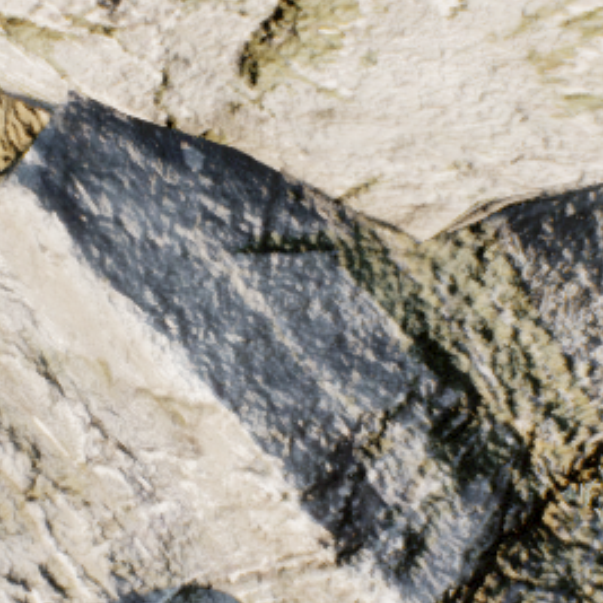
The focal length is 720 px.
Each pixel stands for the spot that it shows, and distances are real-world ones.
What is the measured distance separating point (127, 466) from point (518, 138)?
4.36 metres

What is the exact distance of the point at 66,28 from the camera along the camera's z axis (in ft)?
16.0

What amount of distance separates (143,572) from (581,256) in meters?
5.03

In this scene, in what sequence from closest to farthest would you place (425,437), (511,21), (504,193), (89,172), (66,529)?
(511,21) → (504,193) → (89,172) → (425,437) → (66,529)

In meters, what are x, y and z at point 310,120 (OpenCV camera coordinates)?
(0.02, -1.25, 5.27)

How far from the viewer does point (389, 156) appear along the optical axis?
530 centimetres

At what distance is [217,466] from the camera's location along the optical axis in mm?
6105

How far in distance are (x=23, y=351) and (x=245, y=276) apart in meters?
2.35

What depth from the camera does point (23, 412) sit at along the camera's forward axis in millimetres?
6925

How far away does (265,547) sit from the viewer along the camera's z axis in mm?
6357

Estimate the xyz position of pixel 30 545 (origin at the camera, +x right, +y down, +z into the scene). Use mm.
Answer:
(-2962, 2668, 7342)

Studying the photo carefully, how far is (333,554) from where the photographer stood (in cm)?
608

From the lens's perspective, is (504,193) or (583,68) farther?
(504,193)

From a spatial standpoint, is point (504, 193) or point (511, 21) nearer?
point (511, 21)

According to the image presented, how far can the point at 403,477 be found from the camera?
243 inches

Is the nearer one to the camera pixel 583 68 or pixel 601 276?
pixel 583 68

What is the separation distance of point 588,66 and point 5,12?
3.61 meters

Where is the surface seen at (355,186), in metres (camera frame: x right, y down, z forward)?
(0.37, -0.86, 5.73)

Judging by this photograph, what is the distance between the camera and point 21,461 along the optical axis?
7166mm

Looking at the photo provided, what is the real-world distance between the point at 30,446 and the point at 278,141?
4.06 meters

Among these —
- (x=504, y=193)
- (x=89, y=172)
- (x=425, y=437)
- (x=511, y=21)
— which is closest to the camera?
(x=511, y=21)

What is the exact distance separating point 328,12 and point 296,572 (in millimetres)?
4537

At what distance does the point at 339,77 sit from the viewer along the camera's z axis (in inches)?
189
